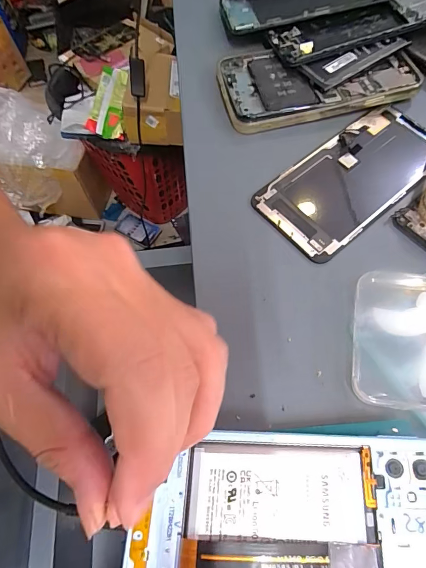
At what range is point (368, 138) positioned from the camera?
0.901 ft

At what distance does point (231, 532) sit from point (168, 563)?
1.18 inches

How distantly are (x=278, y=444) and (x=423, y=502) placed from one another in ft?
0.234

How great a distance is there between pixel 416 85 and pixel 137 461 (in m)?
0.333

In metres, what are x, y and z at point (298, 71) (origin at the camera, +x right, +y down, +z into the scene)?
(0.075, -0.173, 0.296)

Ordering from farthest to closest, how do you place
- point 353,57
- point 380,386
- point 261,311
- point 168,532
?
point 353,57 → point 261,311 → point 380,386 → point 168,532

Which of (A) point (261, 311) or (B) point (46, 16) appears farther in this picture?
(B) point (46, 16)

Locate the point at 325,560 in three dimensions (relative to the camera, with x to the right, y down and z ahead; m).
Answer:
(0.051, 0.121, 0.142)

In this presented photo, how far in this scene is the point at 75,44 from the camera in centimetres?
90.2

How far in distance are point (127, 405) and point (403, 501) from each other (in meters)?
0.141

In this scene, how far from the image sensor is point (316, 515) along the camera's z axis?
15.3 centimetres

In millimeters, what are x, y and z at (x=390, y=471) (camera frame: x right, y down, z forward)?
(87, 91, 156)

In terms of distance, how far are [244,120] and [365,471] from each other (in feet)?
0.831

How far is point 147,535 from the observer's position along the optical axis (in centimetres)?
15.7

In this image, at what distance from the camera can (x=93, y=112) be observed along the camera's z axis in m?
0.795

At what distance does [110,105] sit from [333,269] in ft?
2.438

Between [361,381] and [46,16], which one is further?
[46,16]

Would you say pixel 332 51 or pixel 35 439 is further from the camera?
pixel 332 51

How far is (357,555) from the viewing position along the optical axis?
14.2 cm

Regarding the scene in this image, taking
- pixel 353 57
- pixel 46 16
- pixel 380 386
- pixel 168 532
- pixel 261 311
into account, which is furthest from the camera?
pixel 46 16

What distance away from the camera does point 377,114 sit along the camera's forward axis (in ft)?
0.934

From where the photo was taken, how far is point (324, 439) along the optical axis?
0.547 ft

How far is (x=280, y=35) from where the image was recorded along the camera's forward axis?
1.026 ft
